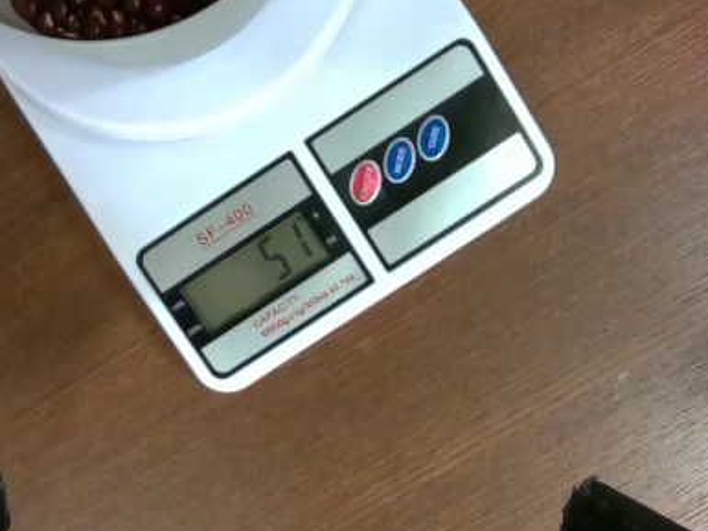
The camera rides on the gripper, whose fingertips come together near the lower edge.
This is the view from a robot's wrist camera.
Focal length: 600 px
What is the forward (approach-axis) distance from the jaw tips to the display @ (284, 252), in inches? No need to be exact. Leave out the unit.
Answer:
5
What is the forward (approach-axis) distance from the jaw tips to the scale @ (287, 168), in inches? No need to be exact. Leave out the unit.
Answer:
5
